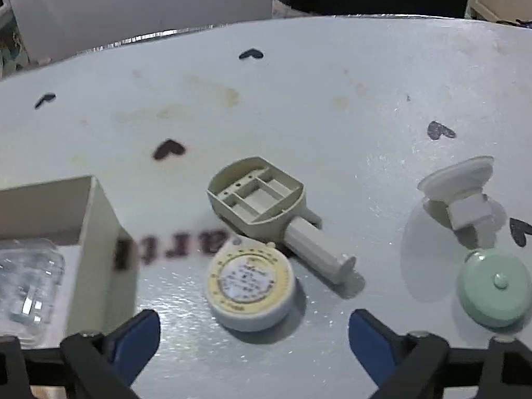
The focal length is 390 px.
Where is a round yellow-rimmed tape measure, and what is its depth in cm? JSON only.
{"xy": [250, 281], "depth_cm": 21.2}
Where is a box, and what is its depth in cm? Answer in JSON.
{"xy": [71, 213], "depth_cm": 25.0}
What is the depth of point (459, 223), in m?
0.225
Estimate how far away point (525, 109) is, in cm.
31.6
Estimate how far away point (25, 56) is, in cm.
100.7
